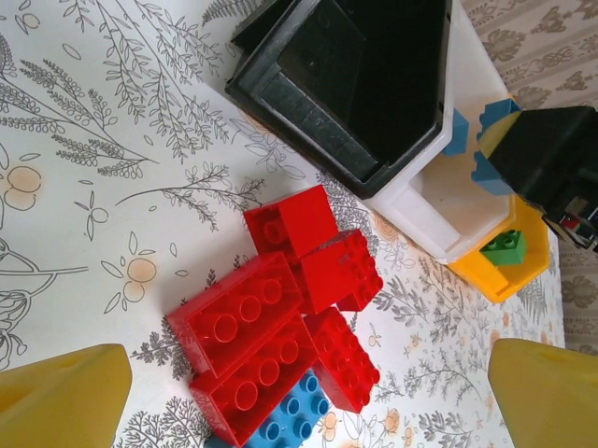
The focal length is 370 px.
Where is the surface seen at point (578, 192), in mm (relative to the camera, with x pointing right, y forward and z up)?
(150, 196, 17)

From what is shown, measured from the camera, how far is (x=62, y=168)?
150 mm

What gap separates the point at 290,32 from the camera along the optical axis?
170 mm

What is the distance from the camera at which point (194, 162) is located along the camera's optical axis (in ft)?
0.63

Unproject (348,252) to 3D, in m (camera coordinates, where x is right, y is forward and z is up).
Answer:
(0.030, 0.231, -0.018)

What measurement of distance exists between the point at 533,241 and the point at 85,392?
426mm

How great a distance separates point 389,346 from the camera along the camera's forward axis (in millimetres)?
291

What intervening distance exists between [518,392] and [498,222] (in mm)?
248

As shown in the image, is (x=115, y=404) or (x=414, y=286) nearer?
(x=115, y=404)

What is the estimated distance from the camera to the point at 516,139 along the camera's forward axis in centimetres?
22.5

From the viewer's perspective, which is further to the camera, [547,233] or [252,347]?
[547,233]

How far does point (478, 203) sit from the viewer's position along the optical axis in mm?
314

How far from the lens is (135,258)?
16.5 centimetres

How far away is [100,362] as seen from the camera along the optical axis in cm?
8.2

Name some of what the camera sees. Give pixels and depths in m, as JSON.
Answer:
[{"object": "black container", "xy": [355, 75], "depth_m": 0.308}]

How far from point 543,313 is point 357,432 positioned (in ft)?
1.69

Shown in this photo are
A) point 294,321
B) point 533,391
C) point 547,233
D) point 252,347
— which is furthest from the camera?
point 547,233

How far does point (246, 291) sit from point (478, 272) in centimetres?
25.4
